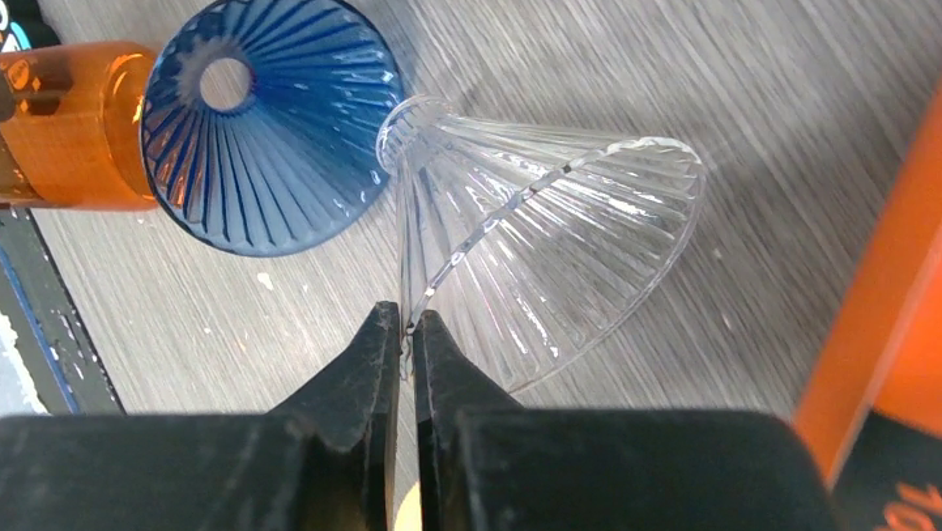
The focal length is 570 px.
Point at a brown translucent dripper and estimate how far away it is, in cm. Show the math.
Location: (7, 128)
Opposite edges: (12, 54), (13, 205)
Size in pixels = √((13 − 12)² + (205 − 54)²) = 151 px
Real size ≈ 6.6 cm
Distance = focal length × real size ÷ size in pixels = 570 × 6.6 ÷ 151 = 24.9 cm
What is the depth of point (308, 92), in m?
0.217
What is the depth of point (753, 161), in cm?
16.2
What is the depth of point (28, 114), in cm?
23.9
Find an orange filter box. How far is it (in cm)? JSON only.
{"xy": [887, 412], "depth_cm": 11.2}
